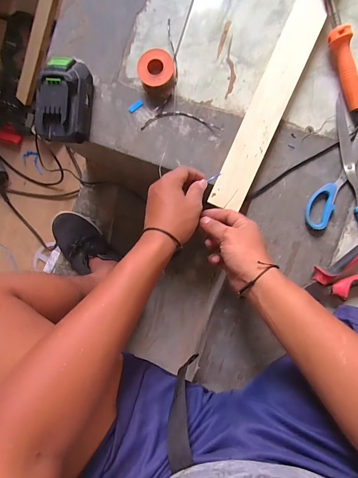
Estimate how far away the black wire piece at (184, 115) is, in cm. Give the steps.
Endpoints: (140, 129), (222, 129)
Real size ≈ 13.0 cm
Apparent size = 222 - 140 = 82 px
Focal length ≈ 300 px
Distance = focal length × real size / apparent size = 300 × 13.0 / 82 = 47.6 cm
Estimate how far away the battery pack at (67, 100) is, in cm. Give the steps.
Endpoints: (63, 56), (63, 143)
Real size ≈ 13.8 cm
Apparent size = 143 - 56 = 87 px
Distance = focal length × real size / apparent size = 300 × 13.8 / 87 = 47.6 cm
